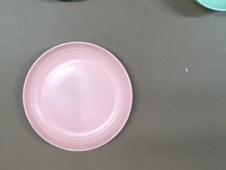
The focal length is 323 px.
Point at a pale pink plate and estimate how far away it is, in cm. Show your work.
Position in the image: (78, 95)
Endpoints: (22, 96), (132, 96)
Size in the image = 132 - 22 = 110 px
Physical size ~ 19.9 cm
Distance from the camera = focal length * physical size / size in the image = 323 * 19.9 / 110 = 58.4 cm
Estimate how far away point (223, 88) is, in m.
0.59
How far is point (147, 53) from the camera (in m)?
0.58
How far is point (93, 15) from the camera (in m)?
0.57
